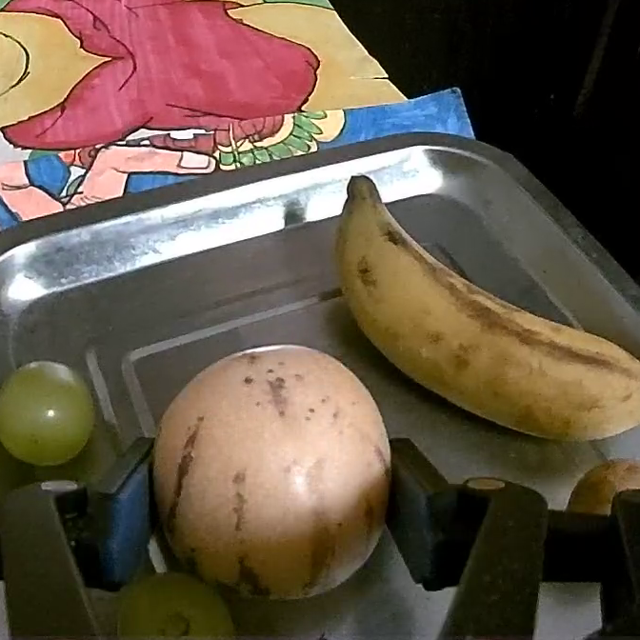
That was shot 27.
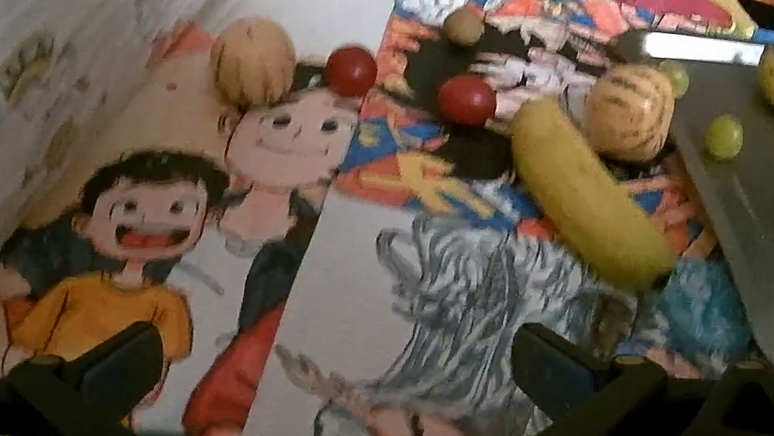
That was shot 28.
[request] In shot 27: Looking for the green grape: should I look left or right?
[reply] left
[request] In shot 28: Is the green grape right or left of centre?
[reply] right
